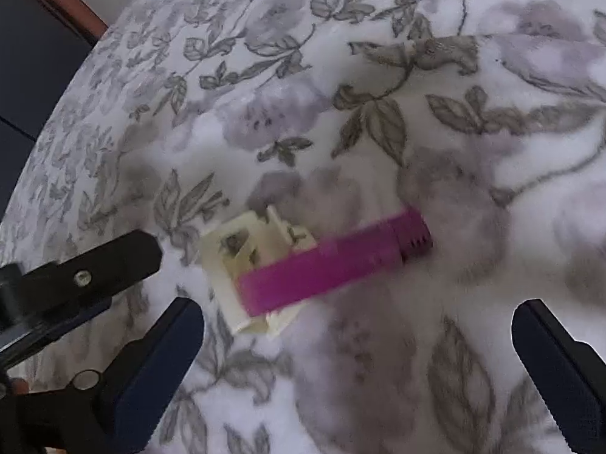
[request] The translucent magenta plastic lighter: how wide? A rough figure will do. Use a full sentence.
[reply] Width-wise, the translucent magenta plastic lighter comes in at 19 millimeters.
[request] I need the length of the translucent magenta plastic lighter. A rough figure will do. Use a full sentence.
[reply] The overall length of the translucent magenta plastic lighter works out to 81 millimeters.
